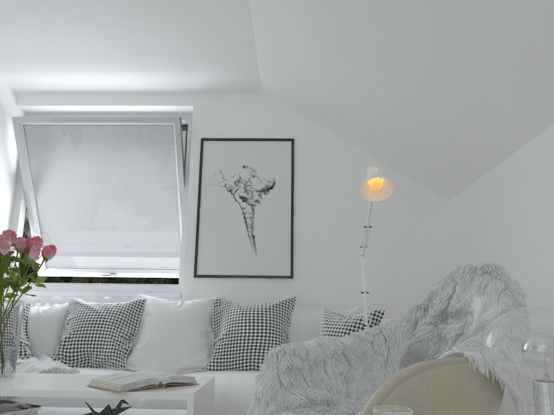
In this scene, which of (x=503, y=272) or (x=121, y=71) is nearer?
(x=503, y=272)

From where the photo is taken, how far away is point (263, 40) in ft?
9.83

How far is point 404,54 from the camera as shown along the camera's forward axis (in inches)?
90.6

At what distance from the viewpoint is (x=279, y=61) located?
3.12 metres

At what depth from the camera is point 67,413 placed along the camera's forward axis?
6.40ft

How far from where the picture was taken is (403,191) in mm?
3589

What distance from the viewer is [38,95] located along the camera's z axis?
3852 millimetres

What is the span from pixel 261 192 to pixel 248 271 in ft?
1.96

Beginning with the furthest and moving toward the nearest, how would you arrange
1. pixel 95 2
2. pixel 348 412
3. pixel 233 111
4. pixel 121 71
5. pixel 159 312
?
pixel 233 111 → pixel 121 71 → pixel 159 312 → pixel 95 2 → pixel 348 412

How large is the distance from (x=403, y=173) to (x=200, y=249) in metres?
1.61

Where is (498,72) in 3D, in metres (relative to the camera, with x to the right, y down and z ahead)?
(0.94, -0.58, 2.04)

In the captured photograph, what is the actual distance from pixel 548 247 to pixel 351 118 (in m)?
1.53

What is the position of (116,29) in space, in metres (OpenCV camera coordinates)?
(-1.00, -1.10, 2.97)

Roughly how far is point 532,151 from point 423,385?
1628 millimetres

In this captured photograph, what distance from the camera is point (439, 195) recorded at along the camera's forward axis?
357cm

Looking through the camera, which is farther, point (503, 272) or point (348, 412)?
point (503, 272)

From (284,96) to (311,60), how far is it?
0.74m

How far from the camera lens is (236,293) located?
3.46 m

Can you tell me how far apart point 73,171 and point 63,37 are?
1125mm

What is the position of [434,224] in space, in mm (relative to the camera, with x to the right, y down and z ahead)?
(1155, 125, 3526)

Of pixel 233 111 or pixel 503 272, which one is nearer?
pixel 503 272

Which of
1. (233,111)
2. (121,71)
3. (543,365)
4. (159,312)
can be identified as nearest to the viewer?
(543,365)

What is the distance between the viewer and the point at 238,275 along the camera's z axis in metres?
3.47
